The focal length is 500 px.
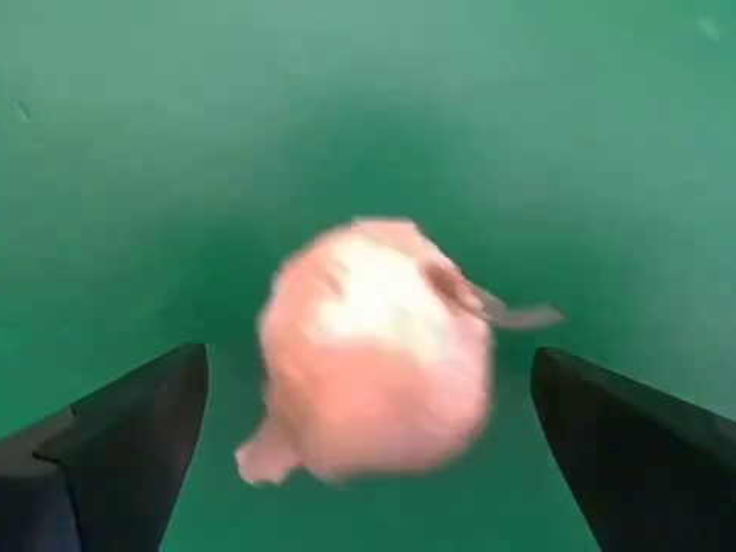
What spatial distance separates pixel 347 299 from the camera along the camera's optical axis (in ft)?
0.290

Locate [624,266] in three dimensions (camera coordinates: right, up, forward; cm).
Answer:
(5.9, 0.2, 12.0)

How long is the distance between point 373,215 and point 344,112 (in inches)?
0.93

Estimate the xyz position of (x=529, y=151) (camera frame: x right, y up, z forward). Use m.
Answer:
(0.035, 0.027, 0.113)

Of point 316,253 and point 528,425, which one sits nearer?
point 316,253

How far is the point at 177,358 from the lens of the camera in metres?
0.092

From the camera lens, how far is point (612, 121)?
11.2 cm

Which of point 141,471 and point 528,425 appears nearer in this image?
point 141,471

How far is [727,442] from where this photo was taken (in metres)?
0.070

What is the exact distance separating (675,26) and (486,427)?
3.86 inches

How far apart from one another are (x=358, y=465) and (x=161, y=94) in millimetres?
89

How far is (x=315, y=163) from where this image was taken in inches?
4.42

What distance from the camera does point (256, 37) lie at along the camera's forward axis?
106 mm

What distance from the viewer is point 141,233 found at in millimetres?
115

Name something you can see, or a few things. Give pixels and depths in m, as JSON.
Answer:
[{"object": "white garlic bulb", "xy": [371, 351], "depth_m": 0.086}]

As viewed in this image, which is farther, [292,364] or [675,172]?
[675,172]

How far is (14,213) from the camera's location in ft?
0.369
